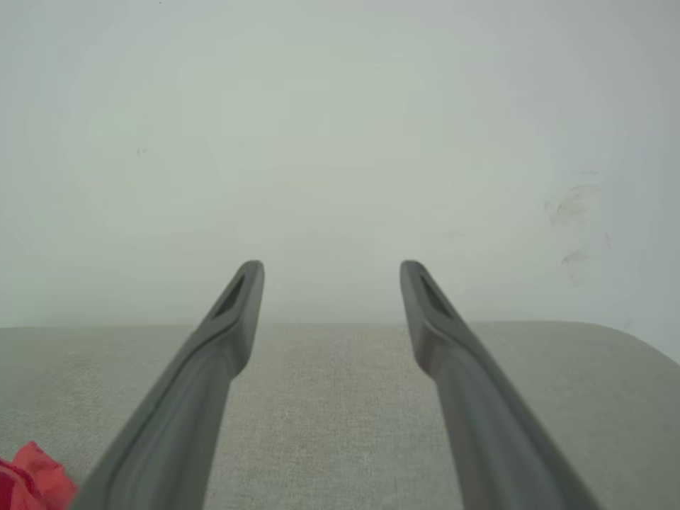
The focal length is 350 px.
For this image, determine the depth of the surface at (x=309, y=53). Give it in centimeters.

~53 centimetres

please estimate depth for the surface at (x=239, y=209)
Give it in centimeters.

~62 centimetres

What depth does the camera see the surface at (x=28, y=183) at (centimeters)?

~64 centimetres

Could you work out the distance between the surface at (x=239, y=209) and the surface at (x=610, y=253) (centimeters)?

~66 centimetres

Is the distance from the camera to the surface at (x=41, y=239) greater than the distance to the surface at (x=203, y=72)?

yes

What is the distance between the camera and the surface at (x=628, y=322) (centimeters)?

~63 centimetres

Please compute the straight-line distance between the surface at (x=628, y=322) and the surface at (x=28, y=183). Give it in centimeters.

~118 centimetres

